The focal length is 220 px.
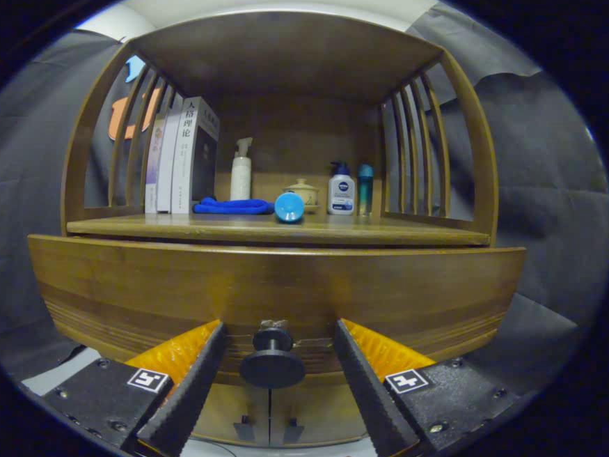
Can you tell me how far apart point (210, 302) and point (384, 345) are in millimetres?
115

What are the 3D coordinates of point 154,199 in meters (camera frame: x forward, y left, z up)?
(0.344, 0.276, 0.065)

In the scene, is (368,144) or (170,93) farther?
(368,144)

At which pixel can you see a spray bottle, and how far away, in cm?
(241, 170), 45.5 cm

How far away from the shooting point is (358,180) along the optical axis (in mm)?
520

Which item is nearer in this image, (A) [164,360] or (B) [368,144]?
(A) [164,360]

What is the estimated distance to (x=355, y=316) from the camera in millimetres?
148

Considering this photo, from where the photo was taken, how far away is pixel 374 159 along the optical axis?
1.715 feet

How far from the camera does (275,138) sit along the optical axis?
496 mm

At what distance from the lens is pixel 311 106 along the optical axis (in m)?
0.494

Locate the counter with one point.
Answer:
(390, 230)

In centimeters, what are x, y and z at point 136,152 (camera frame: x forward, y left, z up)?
(29.9, 30.2, 16.5)

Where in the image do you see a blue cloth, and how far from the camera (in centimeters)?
(232, 206), 37.0 centimeters

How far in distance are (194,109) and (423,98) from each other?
45.4 cm

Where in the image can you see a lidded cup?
[303,191]

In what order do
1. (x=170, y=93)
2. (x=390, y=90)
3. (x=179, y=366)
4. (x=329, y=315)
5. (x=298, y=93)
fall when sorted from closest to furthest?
(x=179, y=366) < (x=329, y=315) < (x=170, y=93) < (x=390, y=90) < (x=298, y=93)

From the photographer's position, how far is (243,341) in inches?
5.54

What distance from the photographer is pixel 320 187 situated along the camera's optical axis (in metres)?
0.518

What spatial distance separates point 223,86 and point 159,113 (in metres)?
0.187

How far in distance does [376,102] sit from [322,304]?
0.605 meters

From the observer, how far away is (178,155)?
338mm
